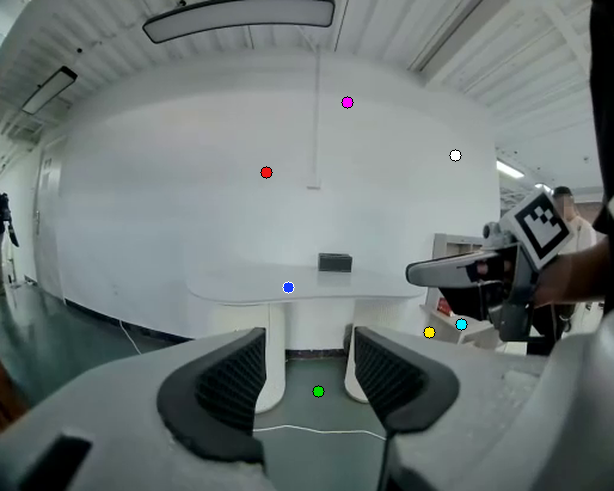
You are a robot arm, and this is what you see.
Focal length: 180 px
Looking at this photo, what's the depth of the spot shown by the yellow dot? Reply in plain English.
128.9 cm.
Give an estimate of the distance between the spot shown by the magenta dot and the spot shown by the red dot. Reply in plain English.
My estimate is 85.3 cm.
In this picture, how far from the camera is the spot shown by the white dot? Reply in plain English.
I'd say 125.0 cm.
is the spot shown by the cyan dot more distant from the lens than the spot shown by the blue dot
Yes.
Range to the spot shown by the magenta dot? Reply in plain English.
Estimated at 116.7 cm.
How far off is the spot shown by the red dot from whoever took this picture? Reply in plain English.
Its depth is about 119.1 cm.
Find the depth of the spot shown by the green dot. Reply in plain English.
The spot shown by the green dot sits about 99.8 cm away.
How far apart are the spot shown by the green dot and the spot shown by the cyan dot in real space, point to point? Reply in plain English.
Best guess: 110.7 cm.
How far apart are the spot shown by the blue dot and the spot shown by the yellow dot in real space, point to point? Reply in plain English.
Straight line: 136.4 cm.
